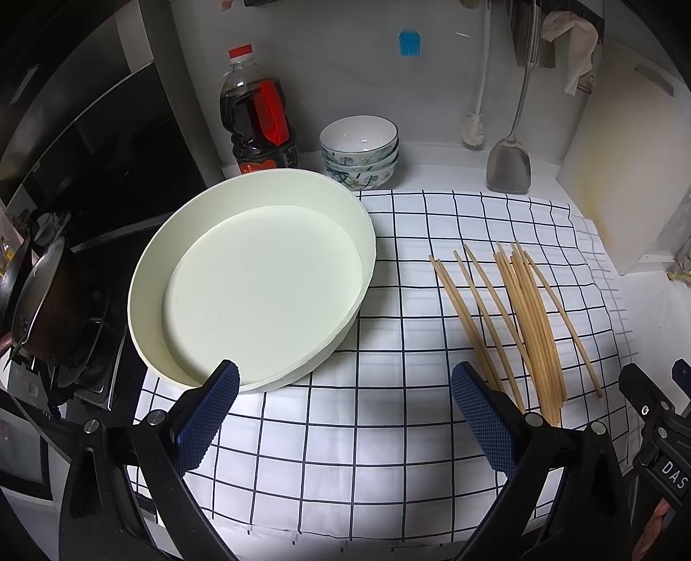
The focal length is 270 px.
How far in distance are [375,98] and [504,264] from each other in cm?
32.5

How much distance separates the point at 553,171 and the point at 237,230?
649mm

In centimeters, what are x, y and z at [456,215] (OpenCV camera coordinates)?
(16.0, -10.5, 35.1)

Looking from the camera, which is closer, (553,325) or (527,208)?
(553,325)

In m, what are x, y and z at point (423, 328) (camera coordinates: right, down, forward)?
(0.085, 0.043, 0.278)

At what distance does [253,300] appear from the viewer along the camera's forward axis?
0.285 meters

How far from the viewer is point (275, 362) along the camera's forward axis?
0.801 ft

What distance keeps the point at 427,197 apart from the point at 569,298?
0.258 metres

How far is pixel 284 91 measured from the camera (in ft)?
1.091

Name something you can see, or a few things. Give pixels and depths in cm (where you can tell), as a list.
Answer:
- cream round basin (259, 280): 29.8 cm
- dark sauce bottle (259, 120): 29.9 cm
- pan (39, 302)

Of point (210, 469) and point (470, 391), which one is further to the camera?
point (210, 469)

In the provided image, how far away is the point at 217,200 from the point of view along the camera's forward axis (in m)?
0.333

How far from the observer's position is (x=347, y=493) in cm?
18.8

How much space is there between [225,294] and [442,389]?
10.31 inches

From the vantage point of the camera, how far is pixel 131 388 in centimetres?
25.1

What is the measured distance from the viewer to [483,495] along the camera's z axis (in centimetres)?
17.1

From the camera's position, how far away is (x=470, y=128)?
36.9 cm

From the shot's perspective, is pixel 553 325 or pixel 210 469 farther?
pixel 553 325
